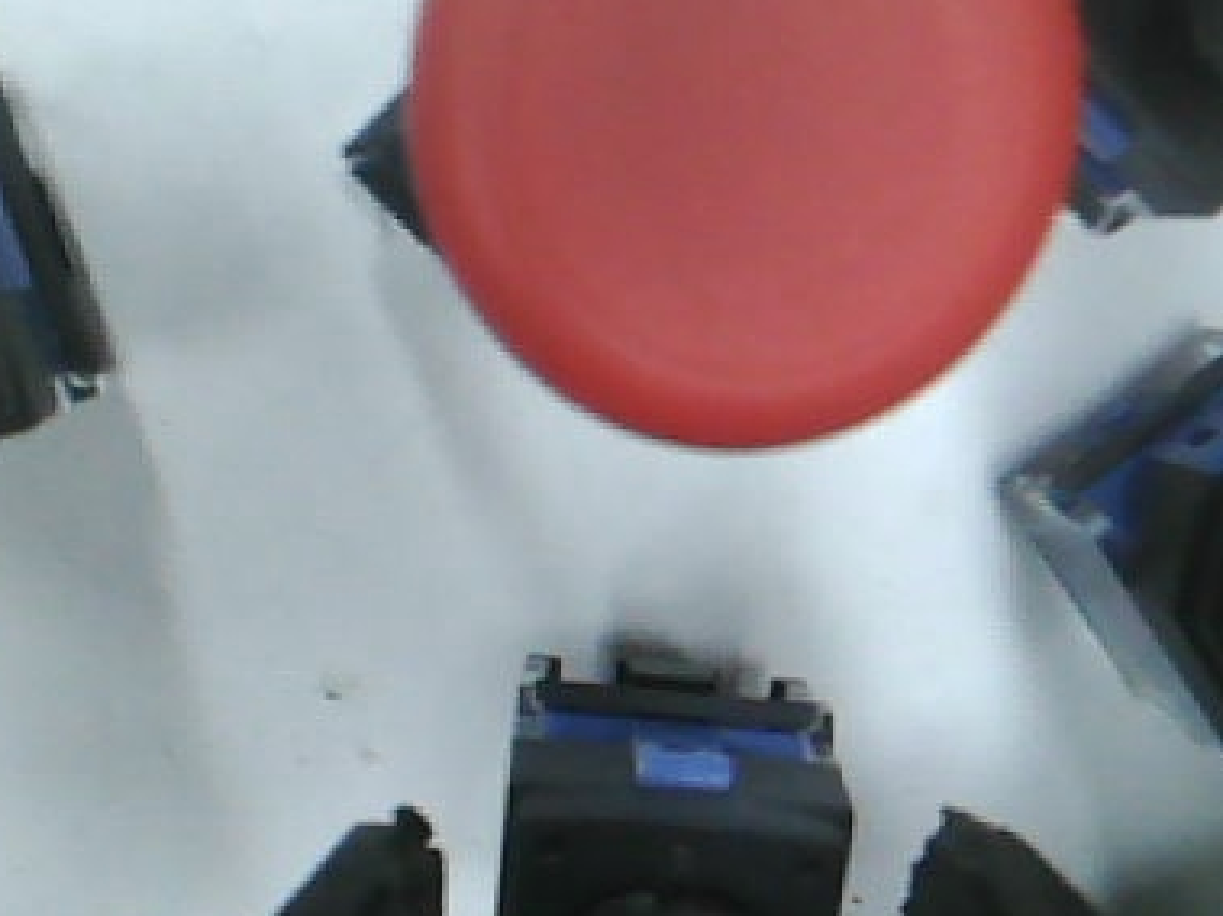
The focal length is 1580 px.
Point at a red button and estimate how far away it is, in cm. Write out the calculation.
Position in the image: (747, 120)
Opposite edges: (414, 158), (1072, 158)
Size in pixels = 1072 - 414 = 658 px
Physical size ≈ 3.8 cm
Distance = focal length * physical size / size in pixels = 1580 * 3.8 / 658 = 9.1 cm
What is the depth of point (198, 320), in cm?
15.6
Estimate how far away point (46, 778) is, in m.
0.165
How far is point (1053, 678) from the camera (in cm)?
18.6
